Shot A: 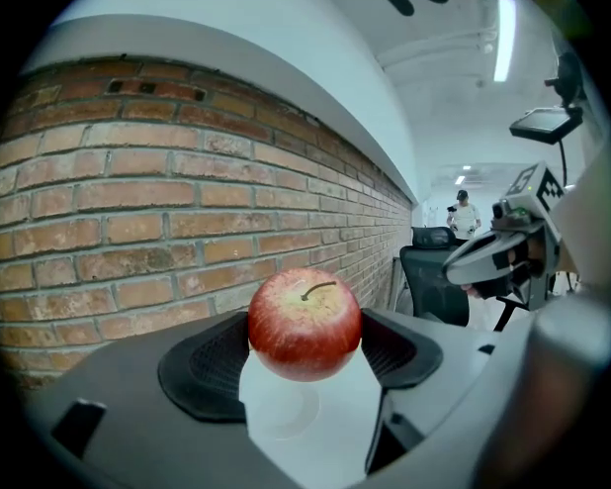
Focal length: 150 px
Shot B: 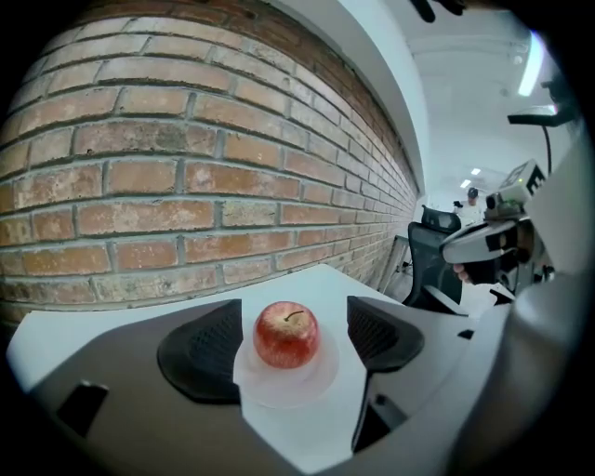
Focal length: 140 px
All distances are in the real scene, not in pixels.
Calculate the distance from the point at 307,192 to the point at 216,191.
approximately 20.2 centimetres
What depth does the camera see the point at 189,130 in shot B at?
approximately 14.6 centimetres
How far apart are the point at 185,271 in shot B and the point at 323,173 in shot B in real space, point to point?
approximately 36.9 centimetres
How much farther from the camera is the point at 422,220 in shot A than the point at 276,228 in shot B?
204.9 centimetres
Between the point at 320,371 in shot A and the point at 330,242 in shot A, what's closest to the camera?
the point at 320,371 in shot A
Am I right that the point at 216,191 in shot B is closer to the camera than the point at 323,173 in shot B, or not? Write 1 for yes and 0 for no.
1
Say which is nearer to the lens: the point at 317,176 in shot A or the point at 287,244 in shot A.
the point at 287,244 in shot A
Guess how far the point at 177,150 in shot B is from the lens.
approximately 14.6 centimetres
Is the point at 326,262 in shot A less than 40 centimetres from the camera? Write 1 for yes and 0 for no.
0
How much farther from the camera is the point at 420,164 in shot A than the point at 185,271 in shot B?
201.5 centimetres
